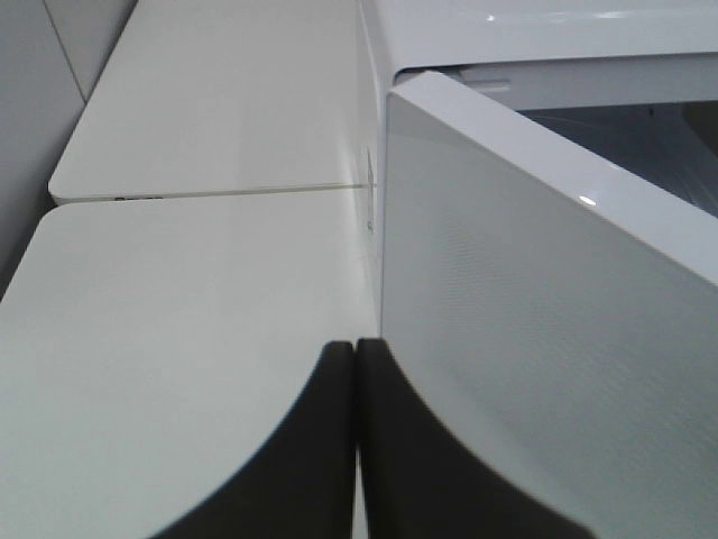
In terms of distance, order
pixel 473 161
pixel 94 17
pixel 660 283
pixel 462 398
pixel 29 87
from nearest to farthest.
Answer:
pixel 660 283
pixel 473 161
pixel 462 398
pixel 29 87
pixel 94 17

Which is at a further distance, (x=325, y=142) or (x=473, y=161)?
(x=325, y=142)

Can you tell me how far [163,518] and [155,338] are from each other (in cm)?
15.3

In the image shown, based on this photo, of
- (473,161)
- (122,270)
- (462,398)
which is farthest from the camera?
(122,270)

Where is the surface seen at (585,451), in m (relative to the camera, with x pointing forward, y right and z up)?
(0.283, 0.115, -0.105)

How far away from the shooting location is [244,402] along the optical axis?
43.2 cm

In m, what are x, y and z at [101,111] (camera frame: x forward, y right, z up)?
(0.741, -0.339, 0.177)

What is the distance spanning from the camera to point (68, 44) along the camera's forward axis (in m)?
0.731

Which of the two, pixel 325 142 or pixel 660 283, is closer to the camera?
pixel 660 283

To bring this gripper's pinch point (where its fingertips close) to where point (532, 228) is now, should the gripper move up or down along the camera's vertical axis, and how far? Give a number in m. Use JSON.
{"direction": "up", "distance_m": 0.039}

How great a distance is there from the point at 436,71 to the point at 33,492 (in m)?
0.387

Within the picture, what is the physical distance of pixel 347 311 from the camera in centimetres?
49.3

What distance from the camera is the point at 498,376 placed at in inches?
12.49

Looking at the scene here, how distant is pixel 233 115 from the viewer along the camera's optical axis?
73.0 cm

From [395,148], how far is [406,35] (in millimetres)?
70

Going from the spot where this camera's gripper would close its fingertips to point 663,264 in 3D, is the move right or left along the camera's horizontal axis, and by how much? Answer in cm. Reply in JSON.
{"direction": "right", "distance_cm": 11.0}

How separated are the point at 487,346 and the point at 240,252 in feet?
1.009

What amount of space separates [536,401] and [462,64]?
0.610 ft

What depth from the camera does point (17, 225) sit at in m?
0.587

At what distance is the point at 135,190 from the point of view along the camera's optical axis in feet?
2.043

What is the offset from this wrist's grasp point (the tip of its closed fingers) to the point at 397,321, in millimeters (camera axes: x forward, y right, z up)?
(272, 29, -23)

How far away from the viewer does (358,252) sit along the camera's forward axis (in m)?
0.546

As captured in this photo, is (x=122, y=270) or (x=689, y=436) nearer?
(x=689, y=436)

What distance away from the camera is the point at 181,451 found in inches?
15.93

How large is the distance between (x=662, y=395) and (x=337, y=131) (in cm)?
53.4

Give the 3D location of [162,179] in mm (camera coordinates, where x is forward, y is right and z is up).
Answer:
(637, -223, 75)

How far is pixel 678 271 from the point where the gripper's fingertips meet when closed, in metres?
0.137
